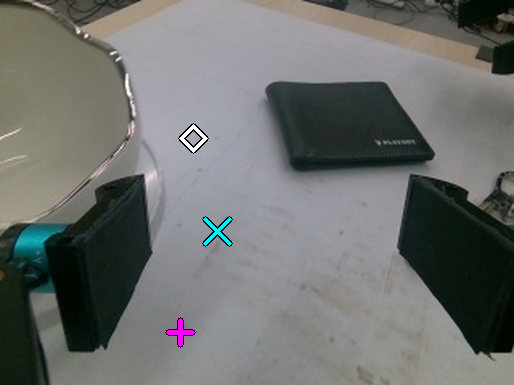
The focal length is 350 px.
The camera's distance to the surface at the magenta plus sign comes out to 172 millimetres.
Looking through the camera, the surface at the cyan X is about 215 millimetres away.
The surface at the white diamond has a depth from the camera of 273 millimetres.
